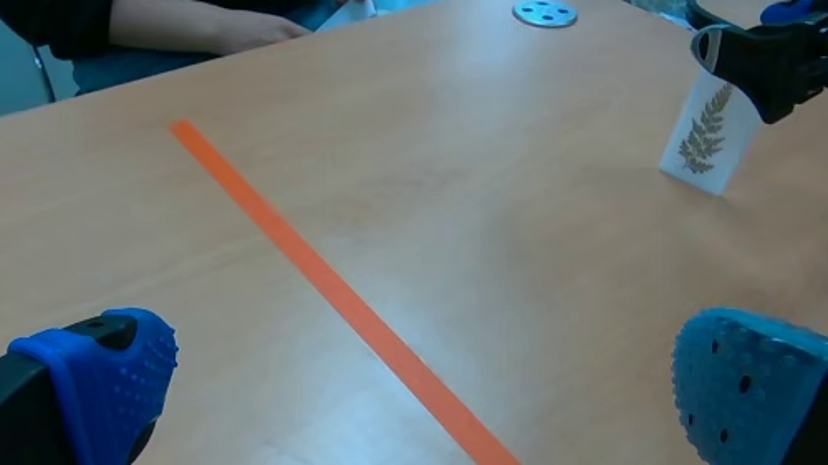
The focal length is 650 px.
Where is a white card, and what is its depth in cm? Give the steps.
Position in the image: (706, 129)
Opposite edges: (677, 118), (745, 152)
Size in the image = √((745 − 677)² + (152 − 118)²) = 76 px
Real size ≈ 5.9 cm
Depth = focal length × real size / size in the image = 650 × 5.9 / 76 = 50.5 cm
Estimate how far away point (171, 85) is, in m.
0.625
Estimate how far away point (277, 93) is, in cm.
62.1
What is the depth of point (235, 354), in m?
0.399
